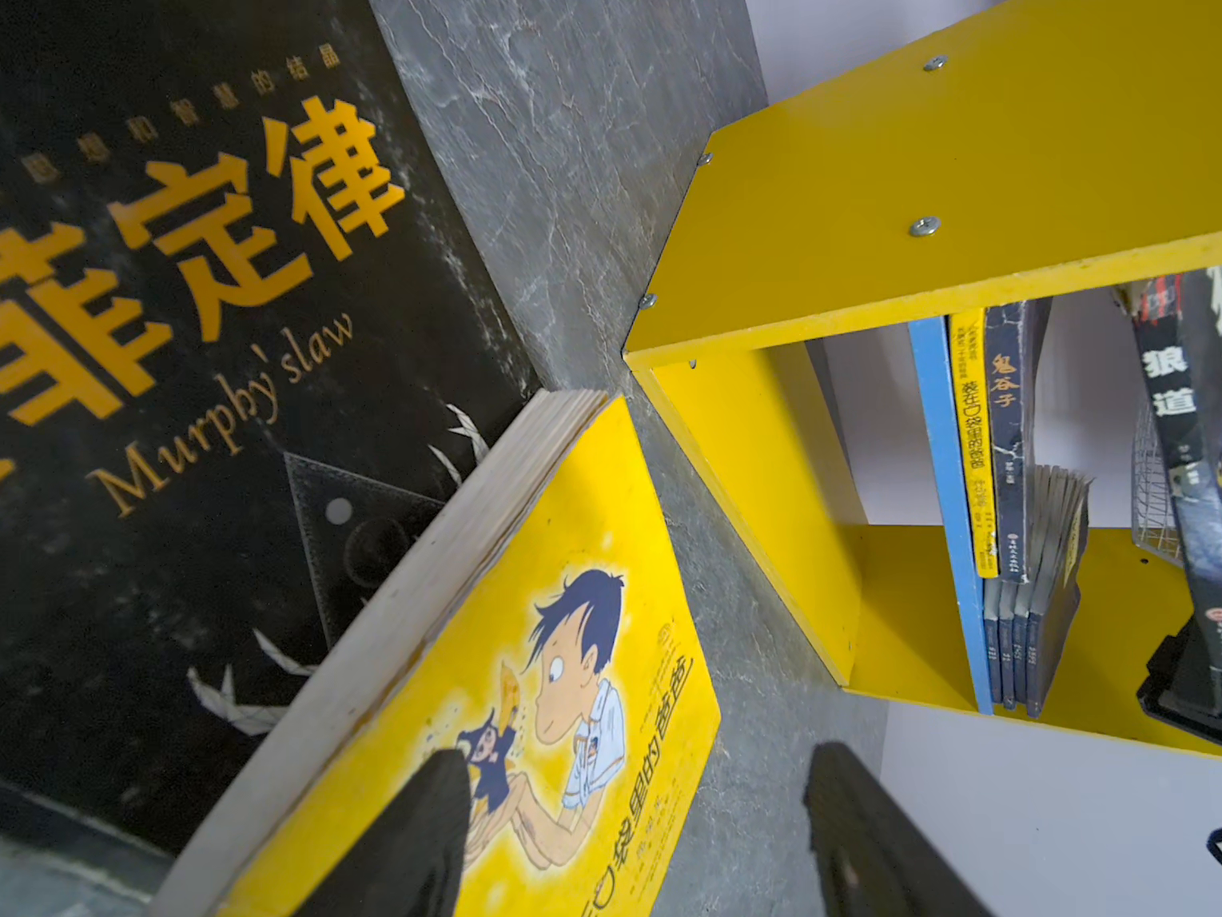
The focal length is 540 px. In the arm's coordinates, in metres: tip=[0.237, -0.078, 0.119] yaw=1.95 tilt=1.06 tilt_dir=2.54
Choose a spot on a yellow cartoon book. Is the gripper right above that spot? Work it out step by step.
Yellow cartoon book: at (521, 651)
Spot straight below the gripper: (431, 717)
Error right in the picture ≈ 0.029 m
Error up in the picture ≈ 0.008 m
Picture right, in the arm's axes = (cos(yaw), sin(yaw)) = (cos(1.95), sin(1.95)) = (-0.370, 0.929)
Picture up, in the arm's axes = (-sin(yaw), cos(yaw)) = (-0.929, -0.370)
Move = error right × picture right + error up × picture up = 0.029 × (-0.370, 0.929) + 0.008 × (-0.929, -0.370) = (-0.018, 0.024) m
Target = tip + move = (0.237, -0.078) + (-0.018, 0.024) = (0.219, -0.054) m
Distance to move = √((-0.018)² + 0.024²) = 0.030 m
Lined up (within 0.02 m)? 0.030 ≥ 0.02, so no
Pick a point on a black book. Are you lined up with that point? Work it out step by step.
Black book: at (1017, 321)
Spot straight below the gripper: (431, 717)
Error right in the picture ≈ 0.178 m
Error up in the picture ≈ 0.110 m
Picture right, in the arm's axes = (cos(yaw), sin(yaw)) = (cos(1.95), sin(1.95)) = (-0.370, 0.929)
Picture up, in the arm's axes = (-sin(yaw), cos(yaw)) = (-0.929, -0.370)
Move = error right × picture right + error up × picture up = 0.178 × (-0.370, 0.929) + 0.110 × (-0.929, -0.370) = (-0.168, 0.125) m
Target = tip + move = (0.237, -0.078) + (-0.168, 0.125) = (0.069, 0.047) m
Distance to move = √((-0.168)² + 0.125²) = 0.209 m
Lined up (within 0.02 m)? 0.209 ≥ 0.02, so no
